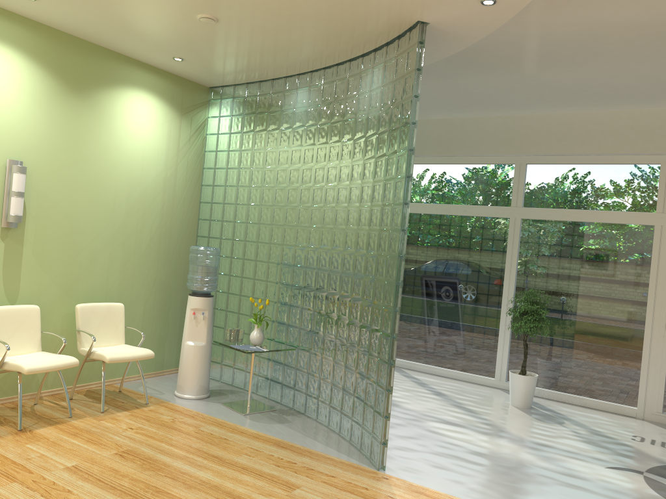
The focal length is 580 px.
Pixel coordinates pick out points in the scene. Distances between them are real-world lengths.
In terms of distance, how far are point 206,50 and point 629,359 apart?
18.7 feet

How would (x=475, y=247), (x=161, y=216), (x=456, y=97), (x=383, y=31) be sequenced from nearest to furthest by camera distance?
1. (x=383, y=31)
2. (x=161, y=216)
3. (x=456, y=97)
4. (x=475, y=247)

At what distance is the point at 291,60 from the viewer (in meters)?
5.47

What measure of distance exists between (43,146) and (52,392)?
2.28 metres

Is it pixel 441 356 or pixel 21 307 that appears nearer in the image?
pixel 21 307

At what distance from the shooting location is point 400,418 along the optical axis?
5679mm

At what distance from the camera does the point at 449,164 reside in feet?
26.0

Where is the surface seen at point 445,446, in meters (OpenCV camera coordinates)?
(0.97, 1.70, 4.99)

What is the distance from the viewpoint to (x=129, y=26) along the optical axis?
16.2ft

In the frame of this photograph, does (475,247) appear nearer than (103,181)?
No

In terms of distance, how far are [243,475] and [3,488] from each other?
1.47 m

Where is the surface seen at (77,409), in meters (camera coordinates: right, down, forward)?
(-2.25, 1.41, 5.08)

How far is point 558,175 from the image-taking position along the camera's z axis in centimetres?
715

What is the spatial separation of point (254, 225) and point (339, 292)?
5.03 ft

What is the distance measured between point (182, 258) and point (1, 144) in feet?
7.52

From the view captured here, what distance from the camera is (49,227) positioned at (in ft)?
17.3

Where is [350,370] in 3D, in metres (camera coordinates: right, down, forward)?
(0.15, 1.03, 4.91)

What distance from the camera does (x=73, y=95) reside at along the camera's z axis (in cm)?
536

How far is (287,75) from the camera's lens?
595 cm

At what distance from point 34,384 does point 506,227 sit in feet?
18.5

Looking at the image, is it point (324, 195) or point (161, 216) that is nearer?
point (324, 195)

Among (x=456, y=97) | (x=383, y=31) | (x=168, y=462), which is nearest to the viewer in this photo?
(x=168, y=462)

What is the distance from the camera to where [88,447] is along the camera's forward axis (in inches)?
166
